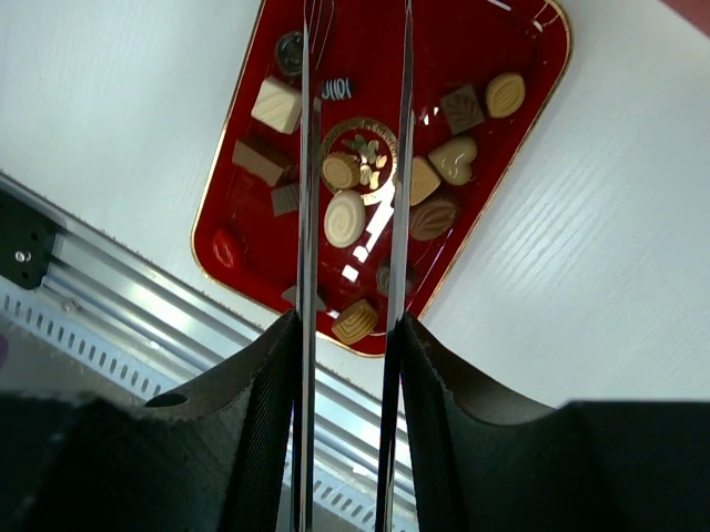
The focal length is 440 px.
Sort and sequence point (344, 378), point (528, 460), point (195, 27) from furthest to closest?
point (344, 378), point (195, 27), point (528, 460)

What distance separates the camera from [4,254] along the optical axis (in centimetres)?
35.3

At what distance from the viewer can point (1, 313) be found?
38.8 cm

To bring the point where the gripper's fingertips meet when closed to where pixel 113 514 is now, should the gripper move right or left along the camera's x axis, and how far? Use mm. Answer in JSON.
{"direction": "left", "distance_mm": 18}

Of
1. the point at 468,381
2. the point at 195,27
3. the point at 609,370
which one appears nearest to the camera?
the point at 468,381

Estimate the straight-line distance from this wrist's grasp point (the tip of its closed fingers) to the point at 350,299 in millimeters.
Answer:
162

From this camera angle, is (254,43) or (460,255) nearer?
(254,43)

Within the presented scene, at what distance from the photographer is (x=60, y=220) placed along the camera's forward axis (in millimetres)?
343

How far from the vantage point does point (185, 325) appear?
1.157 ft

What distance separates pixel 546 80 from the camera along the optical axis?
9.06 inches

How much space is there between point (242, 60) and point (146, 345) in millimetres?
244

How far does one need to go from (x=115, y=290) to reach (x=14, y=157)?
0.125 meters

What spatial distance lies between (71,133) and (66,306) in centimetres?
14.9

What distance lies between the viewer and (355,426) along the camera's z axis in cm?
35.4

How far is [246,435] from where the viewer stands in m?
0.067

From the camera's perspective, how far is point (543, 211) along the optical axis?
0.877 ft

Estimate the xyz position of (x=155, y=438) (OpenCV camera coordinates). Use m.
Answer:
(-0.020, 0.018, 0.044)

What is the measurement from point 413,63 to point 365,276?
138 mm

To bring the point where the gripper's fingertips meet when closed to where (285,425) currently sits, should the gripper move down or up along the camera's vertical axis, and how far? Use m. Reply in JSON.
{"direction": "down", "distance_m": 0.020}

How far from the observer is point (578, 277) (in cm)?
27.7

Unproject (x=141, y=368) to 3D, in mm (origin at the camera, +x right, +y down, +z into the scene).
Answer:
(-188, 90, 376)

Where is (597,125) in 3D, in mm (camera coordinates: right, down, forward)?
(137, -80, 245)

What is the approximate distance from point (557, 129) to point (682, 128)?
0.213 feet

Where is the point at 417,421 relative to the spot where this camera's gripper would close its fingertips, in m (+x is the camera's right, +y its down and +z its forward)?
(0.016, 0.015, -0.058)

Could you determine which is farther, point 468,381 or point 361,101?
point 361,101

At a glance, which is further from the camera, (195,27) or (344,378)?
(344,378)

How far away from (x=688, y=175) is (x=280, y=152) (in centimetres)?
24.2
